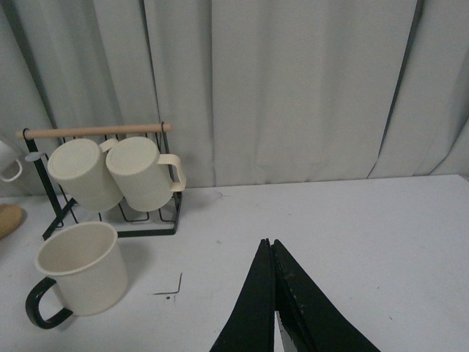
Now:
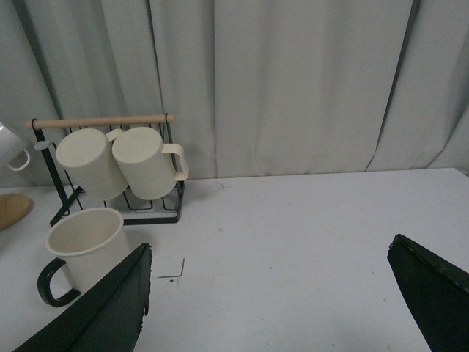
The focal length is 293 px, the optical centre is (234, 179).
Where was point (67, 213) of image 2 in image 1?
[61, 224]
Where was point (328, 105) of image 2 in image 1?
[329, 112]
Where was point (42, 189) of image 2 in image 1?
[36, 199]
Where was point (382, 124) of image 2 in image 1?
[384, 131]
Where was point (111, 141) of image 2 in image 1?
[105, 152]
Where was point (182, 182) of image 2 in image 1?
[180, 192]
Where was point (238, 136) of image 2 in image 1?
[237, 144]
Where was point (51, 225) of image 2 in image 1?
[44, 238]
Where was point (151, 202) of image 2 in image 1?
[147, 213]
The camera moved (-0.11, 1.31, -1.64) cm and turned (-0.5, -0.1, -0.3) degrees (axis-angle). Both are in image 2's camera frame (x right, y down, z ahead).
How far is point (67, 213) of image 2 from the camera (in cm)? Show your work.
Same point in image 1: (61, 224)
Lens distortion: small
Corrected for the turn = (61, 224) rotated by (0.5, 0.1, 0.3) degrees = (62, 220)
Disparity in y = 220 - 213 = 7 px, too small to triangulate
Estimated depth ≈ 53.6 cm
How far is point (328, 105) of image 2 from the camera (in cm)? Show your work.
Same point in image 1: (329, 112)
Lens distortion: small
Corrected for the turn = (329, 112) rotated by (0.5, 0.1, 0.3) degrees = (330, 110)
Disparity in y = 110 - 105 = 5 px, too small to triangulate
Estimated depth ≈ 55.7 cm
